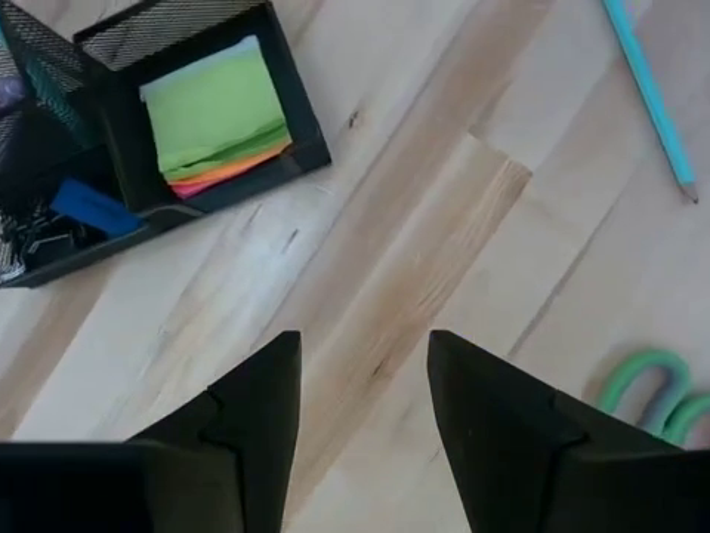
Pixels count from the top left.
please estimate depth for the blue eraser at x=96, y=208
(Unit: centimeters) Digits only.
27.2
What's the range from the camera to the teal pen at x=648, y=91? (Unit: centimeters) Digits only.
26.8
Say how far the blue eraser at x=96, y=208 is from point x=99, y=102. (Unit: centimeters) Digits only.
6.1
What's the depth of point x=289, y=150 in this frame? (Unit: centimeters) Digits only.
26.2
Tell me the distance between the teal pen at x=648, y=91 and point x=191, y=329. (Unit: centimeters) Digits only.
29.1
